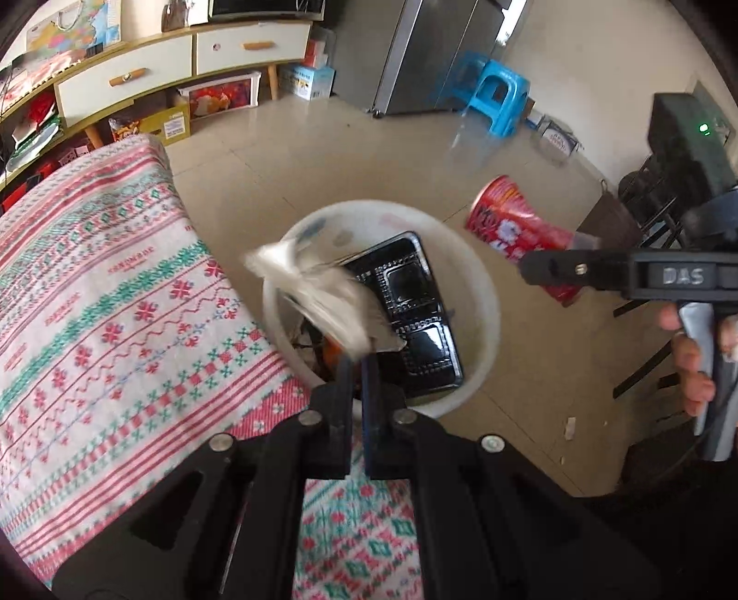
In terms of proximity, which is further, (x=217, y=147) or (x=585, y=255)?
(x=217, y=147)

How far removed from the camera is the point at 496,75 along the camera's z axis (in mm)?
1211

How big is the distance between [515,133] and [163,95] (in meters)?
2.16

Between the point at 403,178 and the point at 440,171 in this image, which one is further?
the point at 440,171

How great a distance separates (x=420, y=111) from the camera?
127.6 cm

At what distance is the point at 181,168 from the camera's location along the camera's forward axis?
26.29 inches

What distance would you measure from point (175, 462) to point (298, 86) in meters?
1.41

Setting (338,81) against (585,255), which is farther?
(338,81)

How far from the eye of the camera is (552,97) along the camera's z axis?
181.4cm

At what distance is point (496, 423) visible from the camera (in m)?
0.48

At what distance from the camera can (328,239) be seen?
25.7 centimetres

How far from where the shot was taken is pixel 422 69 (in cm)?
92.6

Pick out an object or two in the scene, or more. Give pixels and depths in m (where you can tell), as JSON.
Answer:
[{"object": "red can", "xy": [512, 226], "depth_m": 0.140}, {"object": "black plastic tray", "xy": [410, 319], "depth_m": 0.192}, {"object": "crumpled whitish wrapper", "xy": [318, 296]}, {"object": "red-and-green patterned cloth", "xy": [115, 299], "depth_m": 0.137}, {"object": "white bin", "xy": [484, 332], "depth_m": 0.215}]

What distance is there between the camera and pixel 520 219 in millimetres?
136

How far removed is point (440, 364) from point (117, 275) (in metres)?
0.24

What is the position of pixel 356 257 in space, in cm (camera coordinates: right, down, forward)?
(0.0, -2.4, 20.6)

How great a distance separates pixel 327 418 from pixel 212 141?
0.99m

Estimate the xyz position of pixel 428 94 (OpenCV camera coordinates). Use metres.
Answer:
(0.350, -0.956, 1.110)
